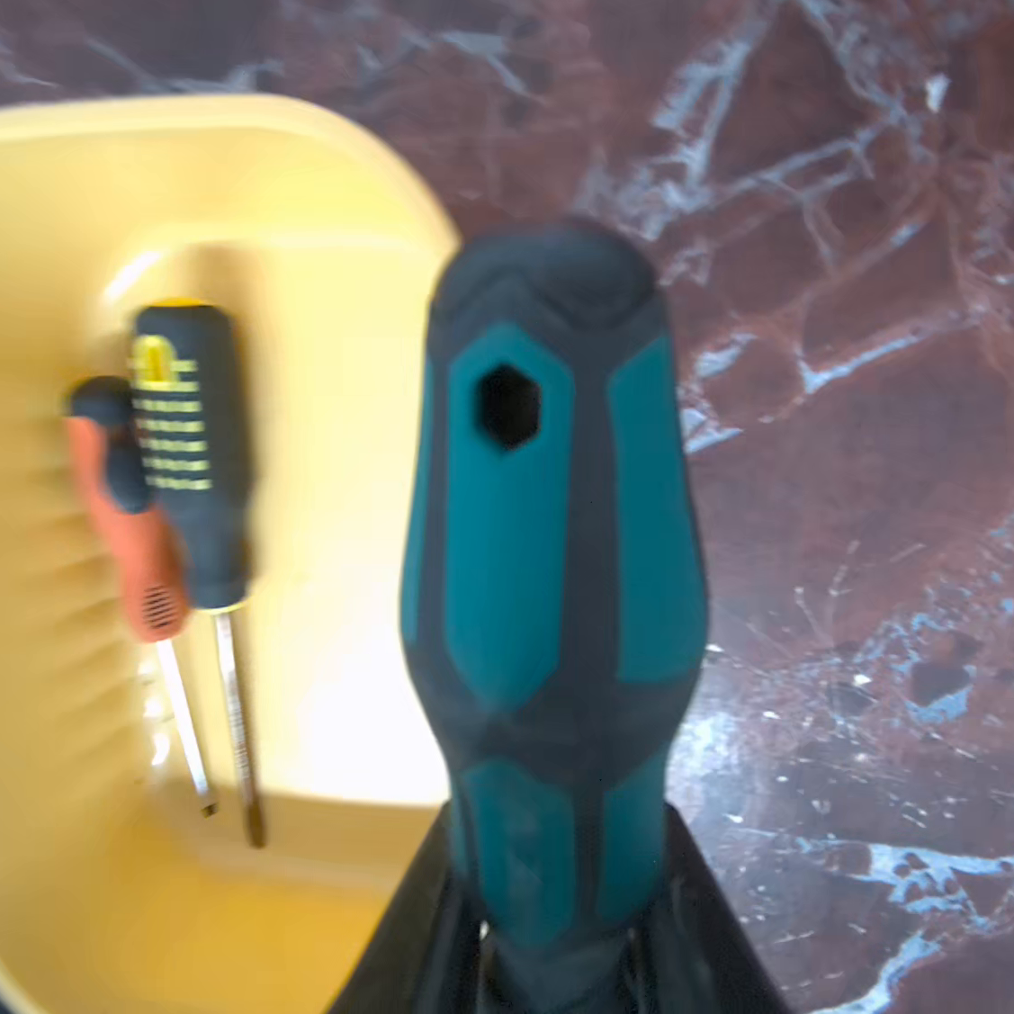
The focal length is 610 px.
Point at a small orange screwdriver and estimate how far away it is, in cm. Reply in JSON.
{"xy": [132, 524], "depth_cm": 19.8}
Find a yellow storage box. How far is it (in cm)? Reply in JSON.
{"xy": [30, 220], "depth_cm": 16.3}
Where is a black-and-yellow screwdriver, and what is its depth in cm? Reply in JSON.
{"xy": [192, 419], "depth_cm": 18.0}
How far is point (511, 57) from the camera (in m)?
0.176
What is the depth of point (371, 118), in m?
0.185
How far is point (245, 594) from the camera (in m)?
0.207
